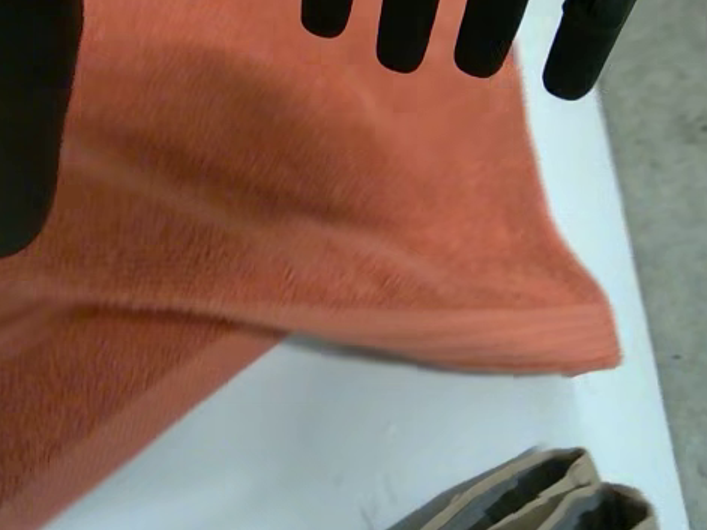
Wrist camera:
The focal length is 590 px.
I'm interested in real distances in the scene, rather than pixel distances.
Question: how far is it the spot at column 81, row 436 to the spot at column 599, row 249
Round it.
Answer: 43 cm or so.

Question: For this image, determine the depth of the towel located at column 291, row 173. Round it.
Answer: 24 cm, roughly.

Question: Please verify whether the lens is less than 8 cm from the spot at column 48, row 335. Return a boolean.
Answer: False

Question: How far does the towel located at column 291, row 173 sit from the spot at column 48, row 335? Round it.
Answer: Somewhere around 11 cm.

Question: Estimate how far the spot at column 209, row 526 lies from the spot at column 640, row 317 in the physical scene. Round it.
Answer: About 45 cm apart.

Question: From the camera, how far is the spot at column 18, row 470? Round it.
Answer: It's roughly 15 cm from the lens.

Question: Is the spot at column 209, row 526 less than 11 cm from the camera? Return a boolean.
Answer: False

